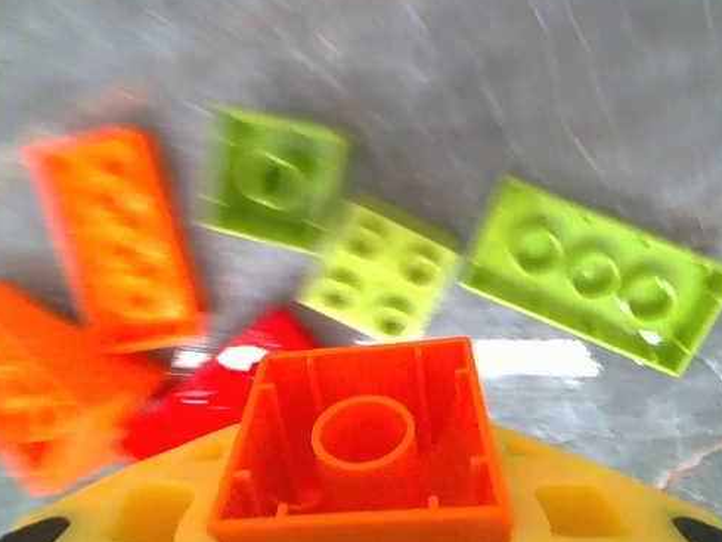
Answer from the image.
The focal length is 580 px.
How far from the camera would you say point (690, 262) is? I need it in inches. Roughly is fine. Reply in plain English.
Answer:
The z-distance from the camera to point (690, 262) is 6 inches.
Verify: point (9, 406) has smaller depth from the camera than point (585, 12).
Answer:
No
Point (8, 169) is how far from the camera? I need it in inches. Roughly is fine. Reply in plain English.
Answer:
From the look of it, point (8, 169) is 7 inches from the camera.
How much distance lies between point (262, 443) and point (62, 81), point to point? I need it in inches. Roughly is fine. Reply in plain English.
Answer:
A string stretched from point (262, 443) to point (62, 81) would measure 6 inches.
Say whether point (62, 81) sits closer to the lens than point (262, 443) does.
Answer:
No
